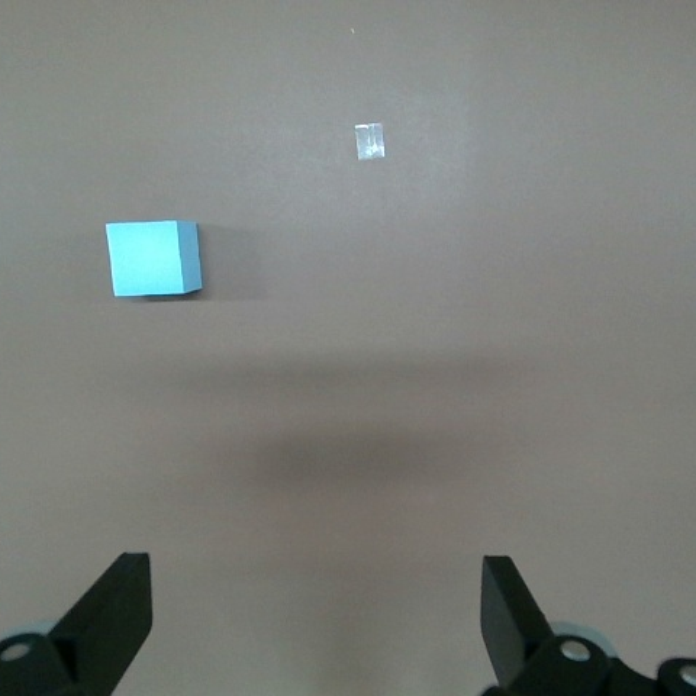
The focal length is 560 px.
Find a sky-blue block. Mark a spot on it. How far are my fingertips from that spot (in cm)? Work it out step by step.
Where the fingertips would meet: pixel (318, 566), depth ≈ 16.4 cm
Sky-blue block: pixel (154, 254), depth ≈ 47.3 cm
Forward = object depth − fingertip depth = 47.3 − 16.4 = 30.9 cm
Right of the fingertips ≈ -15.8 cm
Down from the fingertips ≈ -14.6 cm
Straight-line distance = √(forward² + right² + down²) = √(30.9² + (-15.8)² + (-14.6)²) = 37.7 cm
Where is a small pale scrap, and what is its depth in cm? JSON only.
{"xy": [370, 138], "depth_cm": 49.7}
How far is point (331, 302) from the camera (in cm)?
53.1
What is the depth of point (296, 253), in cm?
52.1
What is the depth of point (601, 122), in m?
0.493
